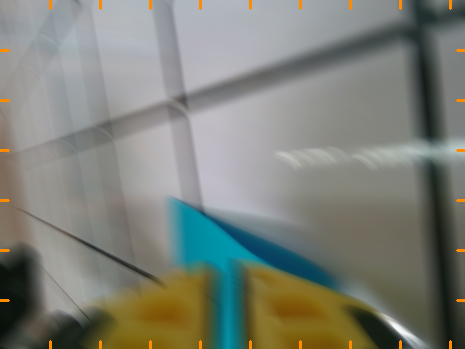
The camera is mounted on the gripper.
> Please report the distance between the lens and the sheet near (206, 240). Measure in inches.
5.6 inches
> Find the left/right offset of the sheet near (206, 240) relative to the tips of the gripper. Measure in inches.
0.4 inches to the left
